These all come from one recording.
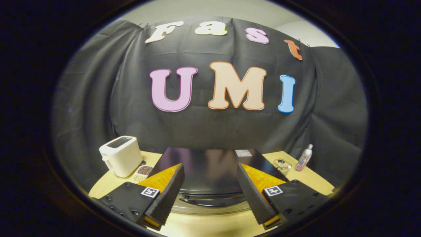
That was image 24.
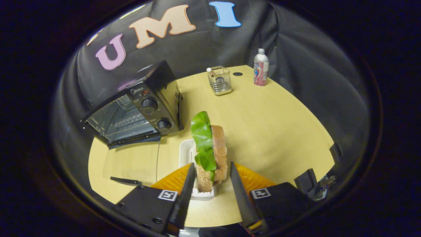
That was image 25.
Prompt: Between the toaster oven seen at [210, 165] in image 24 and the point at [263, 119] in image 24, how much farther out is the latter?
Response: Approx. 38.8cm

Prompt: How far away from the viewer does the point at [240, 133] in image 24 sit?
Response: Approx. 67.4cm

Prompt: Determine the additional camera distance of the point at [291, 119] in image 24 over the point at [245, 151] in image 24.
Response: Approx. 31.6cm

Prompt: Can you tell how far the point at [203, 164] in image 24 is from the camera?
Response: Approx. 27.6cm

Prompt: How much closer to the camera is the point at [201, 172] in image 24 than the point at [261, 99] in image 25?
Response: 12.9cm

